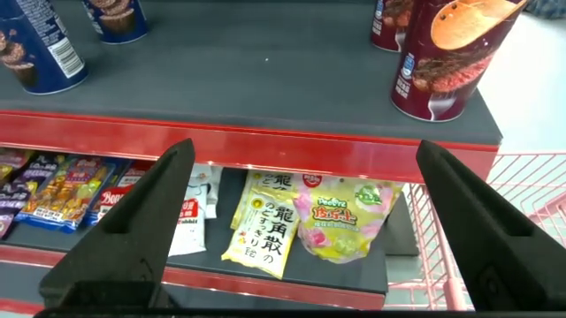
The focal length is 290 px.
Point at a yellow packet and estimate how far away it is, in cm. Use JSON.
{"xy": [269, 225], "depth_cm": 62.3}
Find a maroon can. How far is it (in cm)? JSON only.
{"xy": [447, 57], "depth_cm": 21.3}
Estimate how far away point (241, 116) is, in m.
0.266
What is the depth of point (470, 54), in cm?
20.6
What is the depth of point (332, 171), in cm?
26.2
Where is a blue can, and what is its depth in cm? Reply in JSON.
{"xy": [35, 44], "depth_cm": 27.1}
